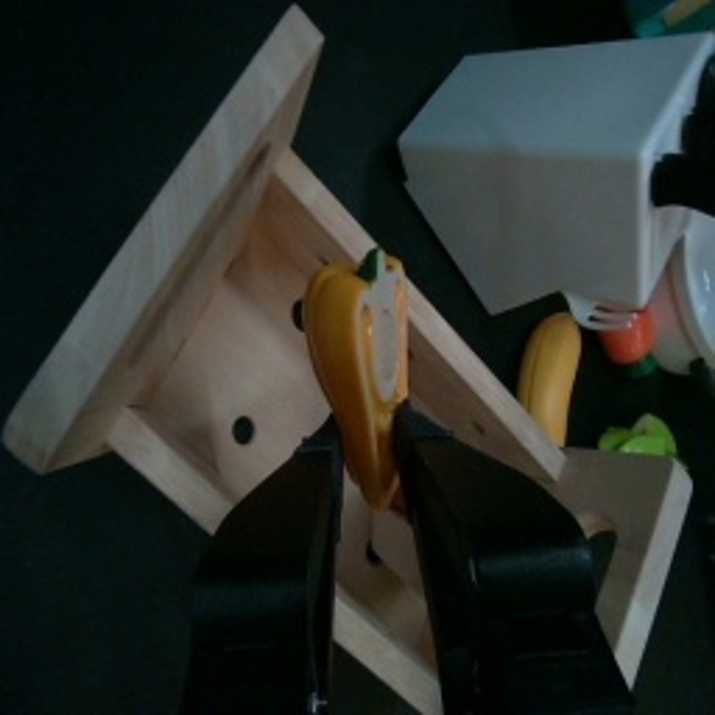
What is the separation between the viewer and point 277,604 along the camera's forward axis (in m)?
0.070

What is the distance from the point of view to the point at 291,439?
0.846 ft

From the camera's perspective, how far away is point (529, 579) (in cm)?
7.1
